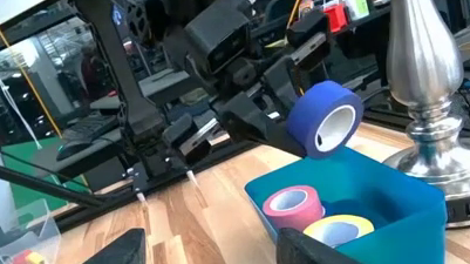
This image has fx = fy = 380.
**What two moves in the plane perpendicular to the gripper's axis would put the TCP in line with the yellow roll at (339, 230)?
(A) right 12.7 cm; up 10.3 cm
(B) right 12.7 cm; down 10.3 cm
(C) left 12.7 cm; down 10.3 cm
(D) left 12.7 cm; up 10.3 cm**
B

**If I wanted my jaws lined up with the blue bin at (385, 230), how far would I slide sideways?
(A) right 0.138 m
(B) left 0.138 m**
A

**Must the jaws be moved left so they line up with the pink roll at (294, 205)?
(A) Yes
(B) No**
B

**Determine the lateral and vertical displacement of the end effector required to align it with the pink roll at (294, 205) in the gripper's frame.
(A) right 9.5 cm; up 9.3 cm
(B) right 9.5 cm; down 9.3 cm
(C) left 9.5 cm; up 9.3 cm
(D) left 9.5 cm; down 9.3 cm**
B

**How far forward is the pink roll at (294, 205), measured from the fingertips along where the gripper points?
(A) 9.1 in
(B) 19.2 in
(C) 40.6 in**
A

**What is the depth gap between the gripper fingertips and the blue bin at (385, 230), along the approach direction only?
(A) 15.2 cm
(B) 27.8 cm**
A

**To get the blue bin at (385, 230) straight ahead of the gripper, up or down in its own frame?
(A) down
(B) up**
A

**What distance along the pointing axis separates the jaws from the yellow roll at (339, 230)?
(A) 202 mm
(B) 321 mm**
A

